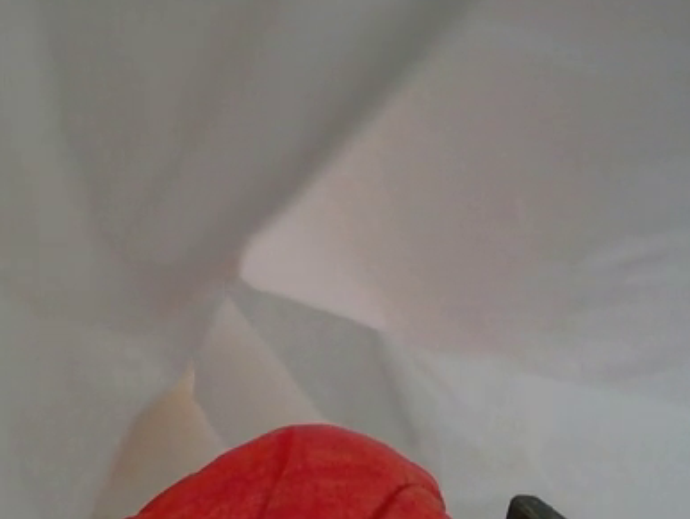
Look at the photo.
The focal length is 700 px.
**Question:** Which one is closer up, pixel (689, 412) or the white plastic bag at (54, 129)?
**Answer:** white plastic bag at (54, 129)

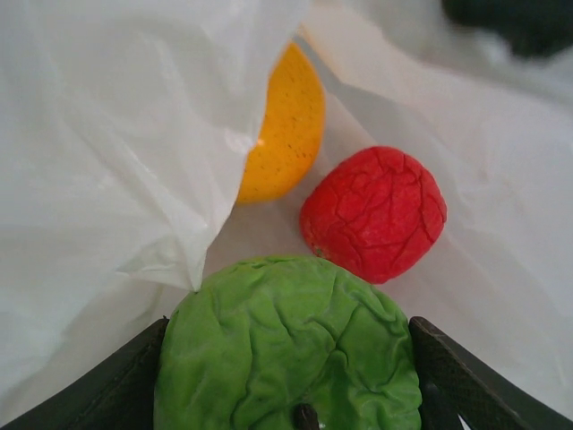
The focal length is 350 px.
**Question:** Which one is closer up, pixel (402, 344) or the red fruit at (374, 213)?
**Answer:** pixel (402, 344)

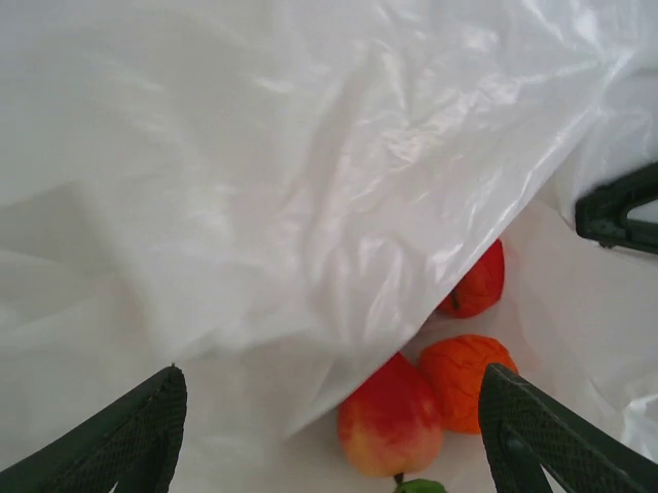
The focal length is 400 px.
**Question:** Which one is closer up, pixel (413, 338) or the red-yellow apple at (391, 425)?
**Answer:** red-yellow apple at (391, 425)

